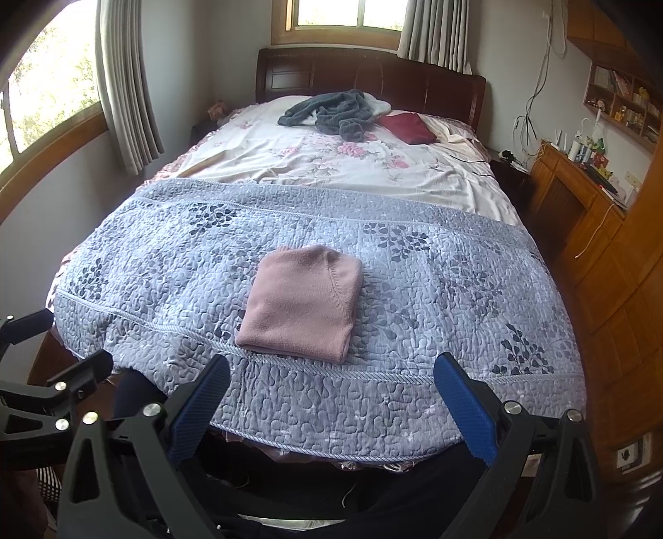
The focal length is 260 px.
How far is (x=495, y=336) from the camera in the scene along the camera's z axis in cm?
48.8

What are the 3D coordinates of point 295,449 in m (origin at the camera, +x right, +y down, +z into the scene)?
(-0.063, 0.288, 0.370)

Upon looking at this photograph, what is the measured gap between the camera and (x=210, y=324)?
1.608 feet

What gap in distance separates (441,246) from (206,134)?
199.3cm

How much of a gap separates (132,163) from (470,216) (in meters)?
1.752

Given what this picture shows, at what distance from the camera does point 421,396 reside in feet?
1.384

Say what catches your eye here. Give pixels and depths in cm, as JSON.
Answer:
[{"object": "dark red cushion", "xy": [406, 127], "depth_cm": 128.5}, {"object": "headboard", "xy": [373, 79], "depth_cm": 144.0}]

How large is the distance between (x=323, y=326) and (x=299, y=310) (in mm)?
57

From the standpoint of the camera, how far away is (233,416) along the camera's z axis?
395 mm

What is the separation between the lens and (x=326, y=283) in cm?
53.0

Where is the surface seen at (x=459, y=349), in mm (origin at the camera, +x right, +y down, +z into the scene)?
(269, 140, 477)

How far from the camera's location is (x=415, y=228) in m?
0.746

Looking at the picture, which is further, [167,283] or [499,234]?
[499,234]

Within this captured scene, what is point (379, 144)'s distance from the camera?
116.2 cm

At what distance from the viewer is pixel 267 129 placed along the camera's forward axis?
1267mm

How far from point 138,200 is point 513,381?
52.57 inches

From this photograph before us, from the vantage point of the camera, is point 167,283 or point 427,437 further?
point 167,283
